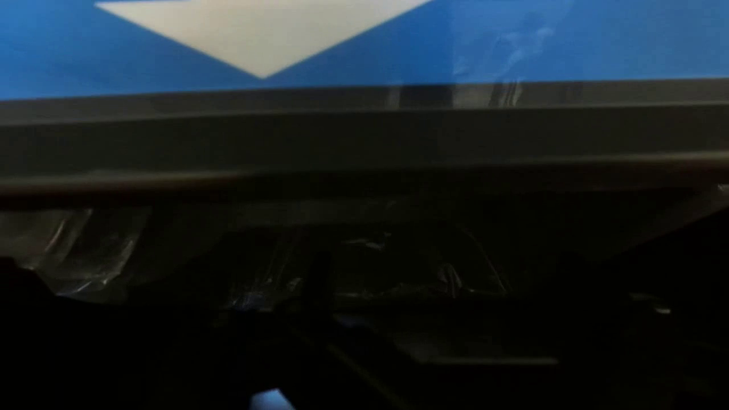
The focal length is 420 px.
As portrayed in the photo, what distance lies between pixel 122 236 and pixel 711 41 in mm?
324

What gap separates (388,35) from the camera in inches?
4.49

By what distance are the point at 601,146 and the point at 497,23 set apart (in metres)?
0.044

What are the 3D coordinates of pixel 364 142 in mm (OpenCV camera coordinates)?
(0, -16, 105)

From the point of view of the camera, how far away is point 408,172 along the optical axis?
106 millimetres

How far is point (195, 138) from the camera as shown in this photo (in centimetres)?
10.5

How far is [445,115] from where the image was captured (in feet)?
0.350

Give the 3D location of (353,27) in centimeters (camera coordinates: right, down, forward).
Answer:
(-0.3, -5.0, 11.5)

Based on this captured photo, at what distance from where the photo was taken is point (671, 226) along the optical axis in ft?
0.751

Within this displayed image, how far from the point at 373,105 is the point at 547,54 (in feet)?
0.160

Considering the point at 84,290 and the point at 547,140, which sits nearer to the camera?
the point at 547,140

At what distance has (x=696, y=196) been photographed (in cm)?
20.0

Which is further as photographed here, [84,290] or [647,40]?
[84,290]

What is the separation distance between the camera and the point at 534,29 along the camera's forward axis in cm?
11.4

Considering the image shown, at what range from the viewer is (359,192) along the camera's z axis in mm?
112

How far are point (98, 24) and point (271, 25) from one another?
0.049 m

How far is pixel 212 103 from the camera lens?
0.108m

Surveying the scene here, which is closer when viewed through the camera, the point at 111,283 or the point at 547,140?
the point at 547,140

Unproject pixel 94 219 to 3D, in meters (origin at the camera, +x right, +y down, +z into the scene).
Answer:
(-0.174, 0.008, 0.267)
